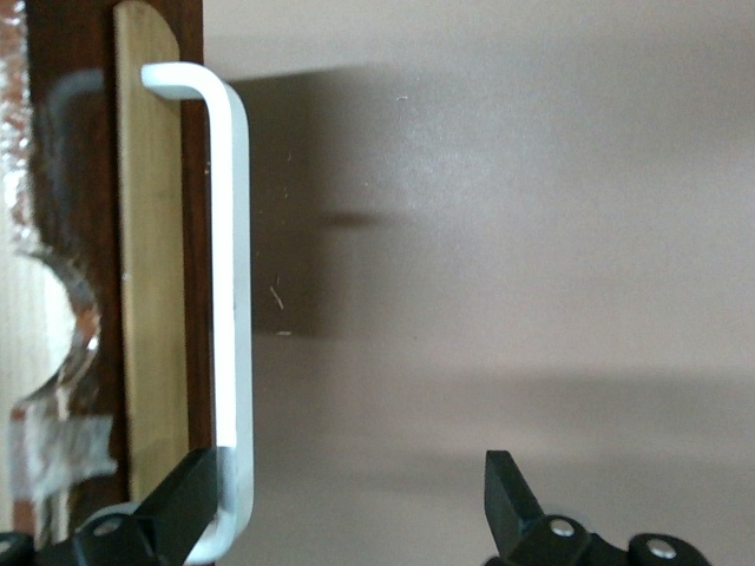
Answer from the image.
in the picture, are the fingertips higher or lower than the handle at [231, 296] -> Lower.
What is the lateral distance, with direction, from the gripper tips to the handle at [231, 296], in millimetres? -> Left by 38 mm.
